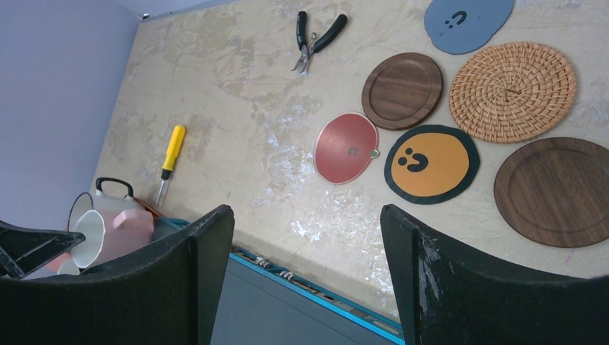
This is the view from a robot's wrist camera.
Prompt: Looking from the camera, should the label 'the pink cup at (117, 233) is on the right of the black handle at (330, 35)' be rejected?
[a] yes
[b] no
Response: [a] yes

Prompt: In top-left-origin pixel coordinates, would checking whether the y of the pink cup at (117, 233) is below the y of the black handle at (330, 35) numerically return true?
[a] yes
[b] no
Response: [b] no

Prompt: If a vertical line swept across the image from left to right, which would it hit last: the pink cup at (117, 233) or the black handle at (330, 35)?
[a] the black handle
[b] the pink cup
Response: [a] the black handle

